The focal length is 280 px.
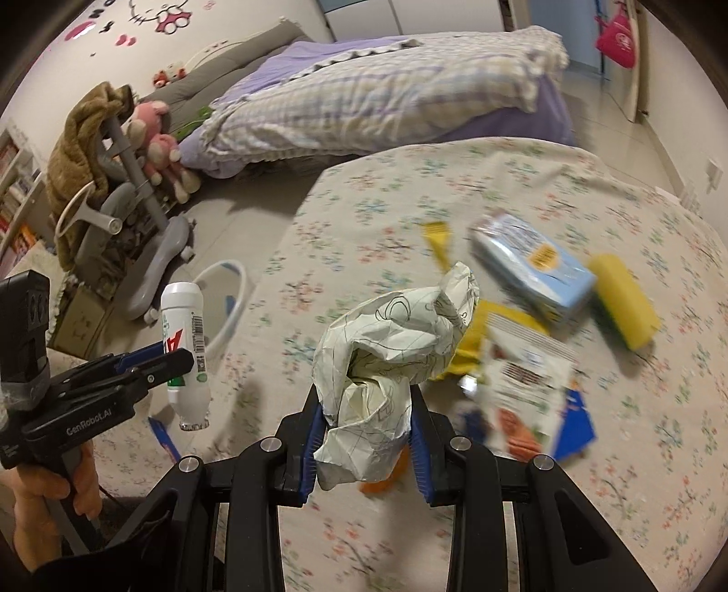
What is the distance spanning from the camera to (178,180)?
1.21 m

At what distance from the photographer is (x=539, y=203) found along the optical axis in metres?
0.26

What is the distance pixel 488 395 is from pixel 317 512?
0.16 m

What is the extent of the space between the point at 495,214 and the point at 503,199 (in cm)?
7.5

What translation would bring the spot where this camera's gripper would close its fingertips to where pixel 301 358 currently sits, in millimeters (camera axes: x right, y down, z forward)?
(-63, -1, 132)

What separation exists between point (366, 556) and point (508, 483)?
171mm

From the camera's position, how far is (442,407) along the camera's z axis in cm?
20.2

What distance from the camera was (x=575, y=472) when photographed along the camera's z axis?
14.3cm

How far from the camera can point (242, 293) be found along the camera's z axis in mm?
345

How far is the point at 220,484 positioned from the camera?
61mm

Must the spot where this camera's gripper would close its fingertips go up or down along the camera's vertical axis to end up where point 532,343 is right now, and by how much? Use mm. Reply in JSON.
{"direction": "up", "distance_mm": 21}

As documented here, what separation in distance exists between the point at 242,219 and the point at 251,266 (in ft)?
1.11

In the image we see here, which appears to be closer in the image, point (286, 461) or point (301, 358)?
point (286, 461)

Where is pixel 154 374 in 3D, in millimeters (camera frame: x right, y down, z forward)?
(-140, 35, 144)

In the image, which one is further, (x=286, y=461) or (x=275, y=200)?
(x=275, y=200)

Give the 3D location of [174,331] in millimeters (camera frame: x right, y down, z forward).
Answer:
(-144, 8, 175)

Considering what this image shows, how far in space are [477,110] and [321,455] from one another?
48.7cm

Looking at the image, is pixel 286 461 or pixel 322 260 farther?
pixel 322 260

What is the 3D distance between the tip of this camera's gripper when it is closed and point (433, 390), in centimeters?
9.8

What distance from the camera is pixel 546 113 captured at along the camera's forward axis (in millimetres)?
282

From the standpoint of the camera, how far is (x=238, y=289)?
46.1 cm

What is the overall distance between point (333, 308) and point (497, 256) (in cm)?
16.2

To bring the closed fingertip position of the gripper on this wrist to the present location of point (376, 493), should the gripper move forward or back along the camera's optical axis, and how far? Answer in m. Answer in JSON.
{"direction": "forward", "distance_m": 0.055}

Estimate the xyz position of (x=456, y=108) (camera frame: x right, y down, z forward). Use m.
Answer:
(0.145, -0.340, 0.337)

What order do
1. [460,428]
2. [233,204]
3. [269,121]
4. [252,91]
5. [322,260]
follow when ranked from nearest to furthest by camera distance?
[460,428] → [322,260] → [269,121] → [252,91] → [233,204]

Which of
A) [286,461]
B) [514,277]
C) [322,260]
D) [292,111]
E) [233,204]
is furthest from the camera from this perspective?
[233,204]

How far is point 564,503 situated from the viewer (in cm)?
4.6
